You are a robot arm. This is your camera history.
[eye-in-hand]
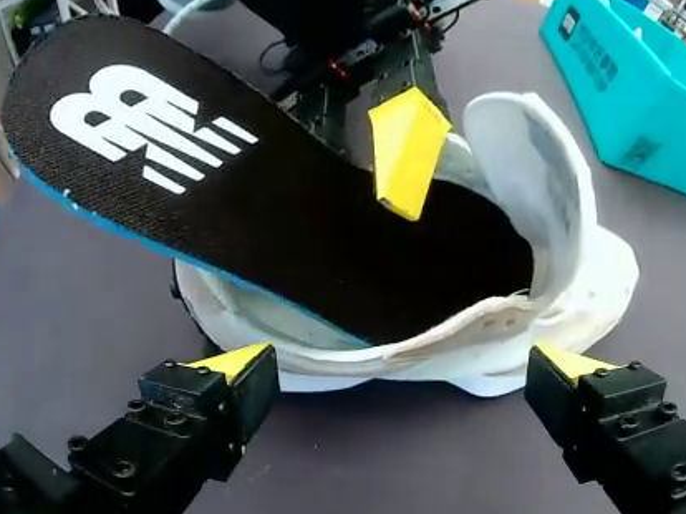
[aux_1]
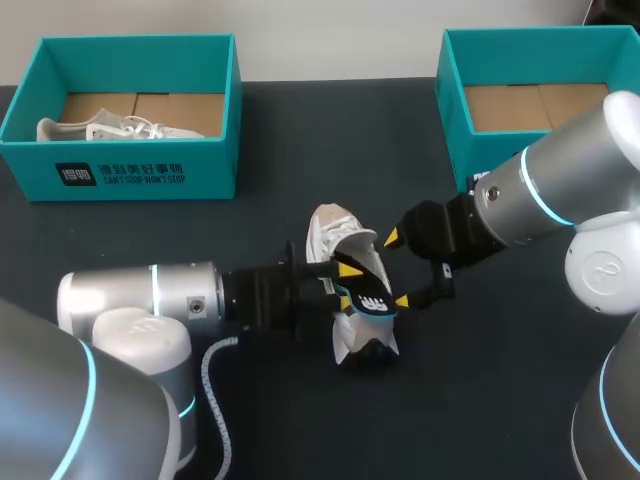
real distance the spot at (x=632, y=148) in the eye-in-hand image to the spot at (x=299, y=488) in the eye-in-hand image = 444 mm
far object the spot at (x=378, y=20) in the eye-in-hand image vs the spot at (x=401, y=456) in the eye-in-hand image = the spot at (x=401, y=456) in the eye-in-hand image
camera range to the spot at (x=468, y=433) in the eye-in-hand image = 188 mm
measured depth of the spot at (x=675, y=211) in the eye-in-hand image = 290 mm
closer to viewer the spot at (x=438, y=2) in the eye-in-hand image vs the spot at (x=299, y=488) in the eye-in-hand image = the spot at (x=438, y=2) in the eye-in-hand image
